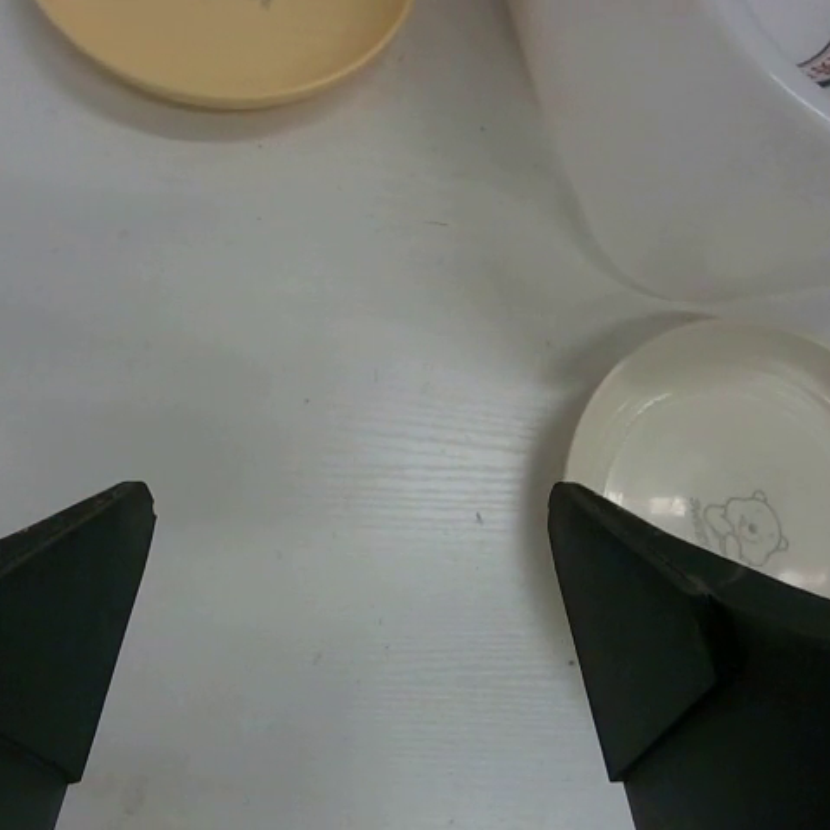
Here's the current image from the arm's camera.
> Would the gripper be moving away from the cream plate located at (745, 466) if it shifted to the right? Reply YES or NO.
NO.
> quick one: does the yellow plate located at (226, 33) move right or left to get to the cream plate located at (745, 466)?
Right.
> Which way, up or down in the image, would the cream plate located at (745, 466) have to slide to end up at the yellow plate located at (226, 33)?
Up.
